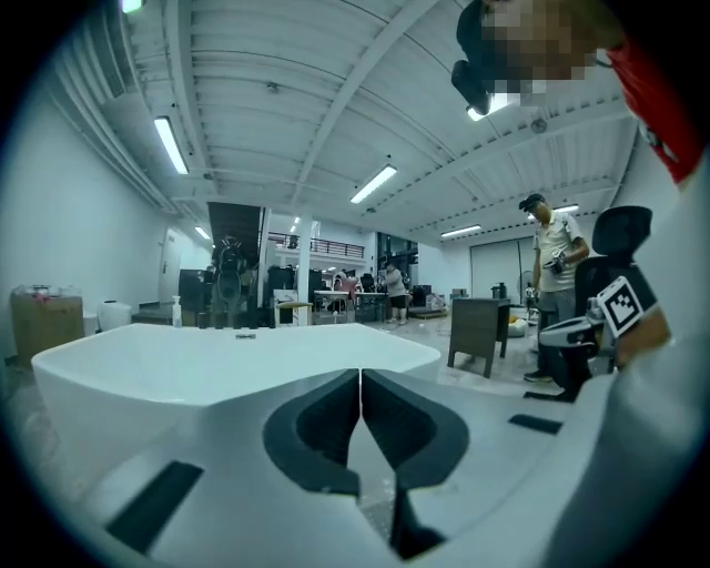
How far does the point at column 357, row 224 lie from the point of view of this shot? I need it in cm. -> Around 426.4cm.
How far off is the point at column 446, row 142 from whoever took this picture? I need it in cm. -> Close to 172.3cm.
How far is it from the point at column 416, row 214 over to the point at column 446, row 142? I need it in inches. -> They're about 90.3in apart.
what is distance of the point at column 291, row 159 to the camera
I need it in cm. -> Roughly 220.3cm.
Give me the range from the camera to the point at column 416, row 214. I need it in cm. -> Depth: 399.2cm.
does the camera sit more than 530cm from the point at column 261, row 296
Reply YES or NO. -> NO
